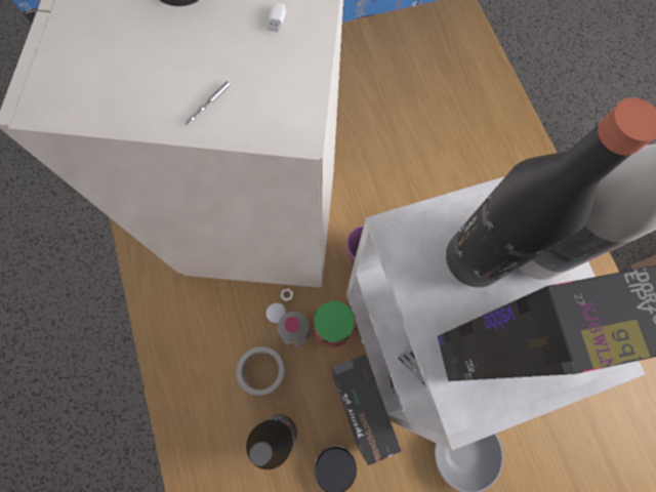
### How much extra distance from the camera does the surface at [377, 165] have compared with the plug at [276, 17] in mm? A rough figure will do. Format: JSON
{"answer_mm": 628}

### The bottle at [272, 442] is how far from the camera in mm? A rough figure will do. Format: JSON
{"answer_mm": 700}

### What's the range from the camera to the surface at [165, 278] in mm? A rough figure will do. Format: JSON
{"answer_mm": 1032}

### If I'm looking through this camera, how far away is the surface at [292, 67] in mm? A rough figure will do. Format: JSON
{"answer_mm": 489}

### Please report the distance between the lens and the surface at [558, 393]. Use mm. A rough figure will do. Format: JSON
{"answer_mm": 500}

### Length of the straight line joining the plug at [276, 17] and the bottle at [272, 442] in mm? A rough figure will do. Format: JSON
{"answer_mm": 591}

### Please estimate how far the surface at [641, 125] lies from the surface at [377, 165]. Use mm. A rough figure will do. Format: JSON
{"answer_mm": 878}

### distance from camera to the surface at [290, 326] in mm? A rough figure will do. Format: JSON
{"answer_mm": 868}

